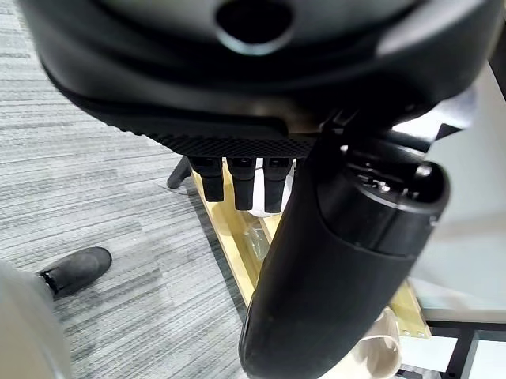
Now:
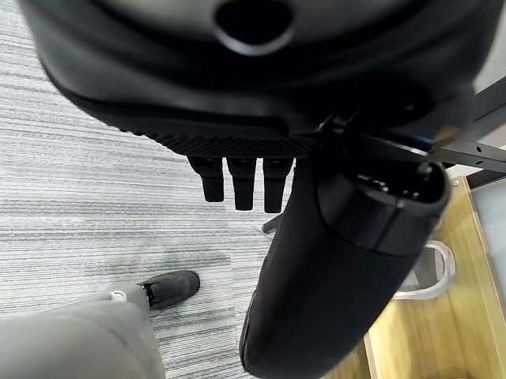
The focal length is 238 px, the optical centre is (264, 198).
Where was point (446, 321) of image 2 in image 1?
hidden
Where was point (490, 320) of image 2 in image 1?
hidden
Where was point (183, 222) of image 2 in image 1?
[67, 198]
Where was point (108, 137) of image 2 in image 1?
out of view
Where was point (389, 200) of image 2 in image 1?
on the gripper
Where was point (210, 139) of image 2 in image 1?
on the gripper
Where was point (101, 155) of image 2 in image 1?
out of view
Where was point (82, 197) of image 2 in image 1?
out of view
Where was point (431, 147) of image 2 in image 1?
on the gripper
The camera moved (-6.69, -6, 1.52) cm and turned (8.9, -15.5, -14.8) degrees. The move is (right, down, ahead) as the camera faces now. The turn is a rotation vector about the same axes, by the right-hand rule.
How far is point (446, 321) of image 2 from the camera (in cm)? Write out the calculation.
Match in image 1: hidden, so can't triangulate
Depth ~ 42.7 cm
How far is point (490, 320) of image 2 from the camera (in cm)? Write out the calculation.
Match in image 1: hidden, so can't triangulate
Depth ~ 39.5 cm
